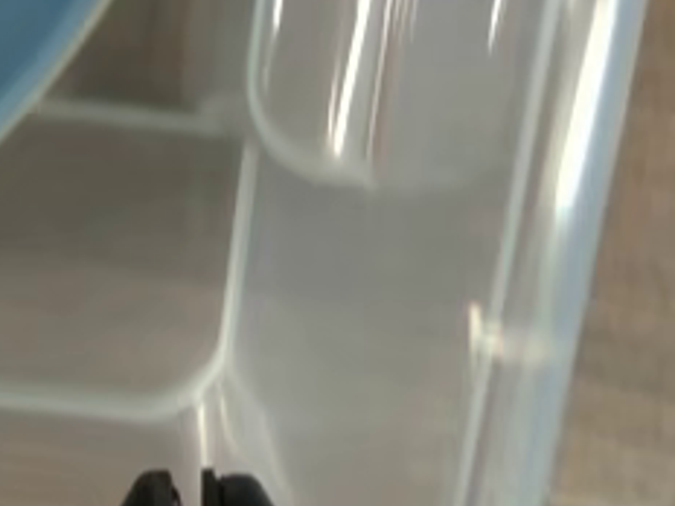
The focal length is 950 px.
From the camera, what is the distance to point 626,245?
0.756ft

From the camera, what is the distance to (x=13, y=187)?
204 mm

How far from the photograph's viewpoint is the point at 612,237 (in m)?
0.229

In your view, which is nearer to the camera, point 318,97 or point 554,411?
point 318,97

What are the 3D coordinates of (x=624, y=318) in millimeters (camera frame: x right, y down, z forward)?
(66, 15, 235)

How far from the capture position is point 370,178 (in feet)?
0.710

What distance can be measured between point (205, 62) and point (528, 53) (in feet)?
0.236

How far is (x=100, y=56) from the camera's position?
0.199m

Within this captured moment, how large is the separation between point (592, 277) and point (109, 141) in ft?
0.382

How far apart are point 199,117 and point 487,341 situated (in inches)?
3.37

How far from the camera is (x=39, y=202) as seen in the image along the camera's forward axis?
0.206 meters

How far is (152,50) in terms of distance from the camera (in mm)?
201

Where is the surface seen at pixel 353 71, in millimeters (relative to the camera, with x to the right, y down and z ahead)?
(3, -41, 209)

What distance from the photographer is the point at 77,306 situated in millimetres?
214

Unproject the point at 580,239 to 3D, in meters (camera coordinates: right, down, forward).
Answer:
(0.055, -0.004, 0.228)

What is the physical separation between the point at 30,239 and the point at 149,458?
2.36 inches

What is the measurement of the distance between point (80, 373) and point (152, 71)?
0.073 metres

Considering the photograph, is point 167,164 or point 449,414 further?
point 449,414

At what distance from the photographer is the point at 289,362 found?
225mm

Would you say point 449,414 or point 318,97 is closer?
point 318,97

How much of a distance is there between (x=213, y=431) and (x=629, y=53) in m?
0.129
